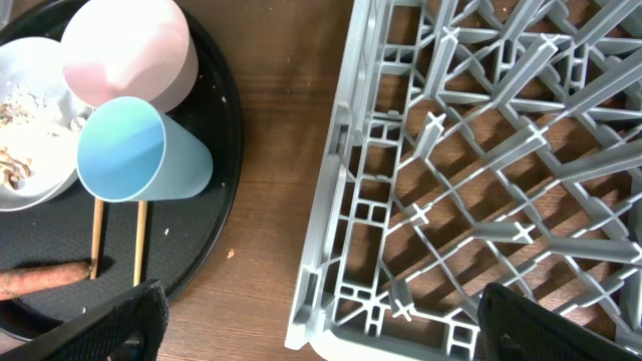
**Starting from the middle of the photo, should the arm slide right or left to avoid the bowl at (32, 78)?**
Right.

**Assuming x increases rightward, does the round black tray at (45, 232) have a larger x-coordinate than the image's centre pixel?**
No.

